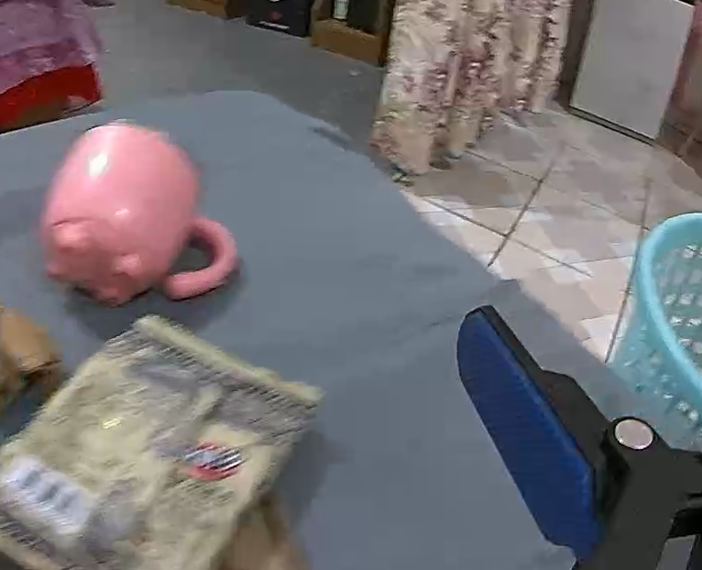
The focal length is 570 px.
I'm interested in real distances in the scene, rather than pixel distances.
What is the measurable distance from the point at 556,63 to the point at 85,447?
5.663 feet

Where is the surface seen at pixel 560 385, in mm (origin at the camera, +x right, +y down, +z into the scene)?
(36, 18, 92)

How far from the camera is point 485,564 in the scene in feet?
0.688

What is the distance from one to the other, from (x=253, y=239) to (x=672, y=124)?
2060 millimetres

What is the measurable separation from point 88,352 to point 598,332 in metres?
1.006

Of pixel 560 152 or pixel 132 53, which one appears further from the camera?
pixel 132 53

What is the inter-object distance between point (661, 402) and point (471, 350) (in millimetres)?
267

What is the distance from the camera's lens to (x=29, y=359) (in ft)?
0.660

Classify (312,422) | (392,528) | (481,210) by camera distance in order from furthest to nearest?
(481,210) → (312,422) → (392,528)

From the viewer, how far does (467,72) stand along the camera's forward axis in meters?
1.225

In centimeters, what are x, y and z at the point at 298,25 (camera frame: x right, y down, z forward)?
(-18.1, -99.7, 202.2)

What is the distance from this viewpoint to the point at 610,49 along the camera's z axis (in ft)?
5.365

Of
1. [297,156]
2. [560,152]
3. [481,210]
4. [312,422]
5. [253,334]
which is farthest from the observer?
[560,152]

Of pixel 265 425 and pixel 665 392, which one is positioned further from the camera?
pixel 665 392

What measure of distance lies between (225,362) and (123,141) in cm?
12.2

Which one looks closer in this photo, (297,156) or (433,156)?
(297,156)

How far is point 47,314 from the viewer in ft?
0.851

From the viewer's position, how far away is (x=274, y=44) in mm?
1950

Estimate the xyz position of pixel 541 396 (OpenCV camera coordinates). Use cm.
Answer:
(3.2, 2.0, 9.0)

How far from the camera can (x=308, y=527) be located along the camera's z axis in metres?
0.213

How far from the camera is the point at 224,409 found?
0.723 feet

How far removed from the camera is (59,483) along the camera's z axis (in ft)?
0.594

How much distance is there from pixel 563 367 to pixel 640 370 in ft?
0.311
